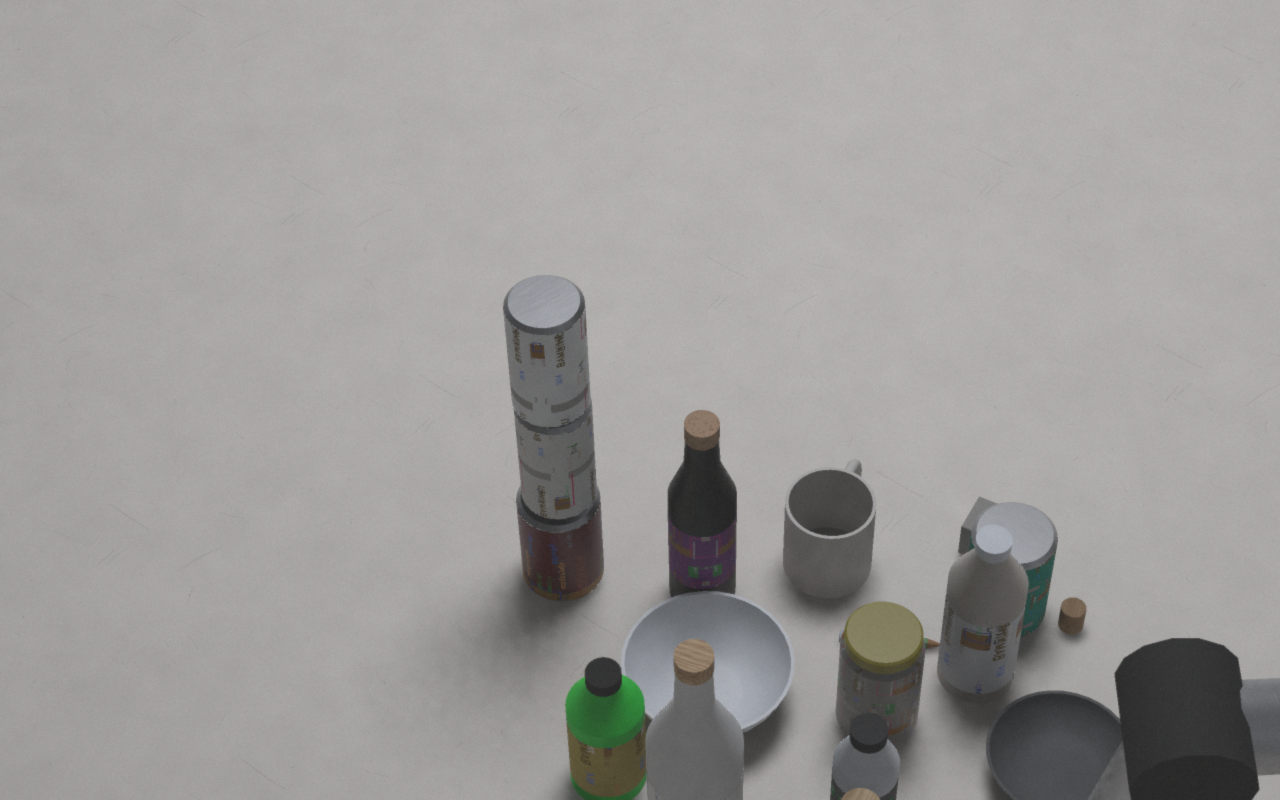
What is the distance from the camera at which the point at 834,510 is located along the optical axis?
2.246m

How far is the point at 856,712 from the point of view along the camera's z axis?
2.081m

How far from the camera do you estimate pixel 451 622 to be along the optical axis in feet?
7.254

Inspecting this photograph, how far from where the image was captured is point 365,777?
6.914 ft

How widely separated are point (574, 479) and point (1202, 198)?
816 mm

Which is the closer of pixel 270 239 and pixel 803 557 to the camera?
pixel 803 557

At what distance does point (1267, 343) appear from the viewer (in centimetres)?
240.7

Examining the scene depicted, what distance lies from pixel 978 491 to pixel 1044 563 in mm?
196

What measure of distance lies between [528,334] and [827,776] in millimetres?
467

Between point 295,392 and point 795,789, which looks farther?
point 295,392

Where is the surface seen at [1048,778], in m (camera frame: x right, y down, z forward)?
(0.345, 0.320, 2.087)

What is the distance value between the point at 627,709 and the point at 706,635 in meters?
0.191

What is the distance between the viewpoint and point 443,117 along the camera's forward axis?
8.669ft

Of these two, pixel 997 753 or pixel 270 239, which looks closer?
pixel 997 753

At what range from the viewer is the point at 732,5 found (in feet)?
9.026

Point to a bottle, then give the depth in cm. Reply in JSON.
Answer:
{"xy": [982, 619], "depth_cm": 205.0}

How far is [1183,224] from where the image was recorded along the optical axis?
2.515 meters

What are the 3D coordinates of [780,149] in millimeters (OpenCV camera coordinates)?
(148, -264, 2599)
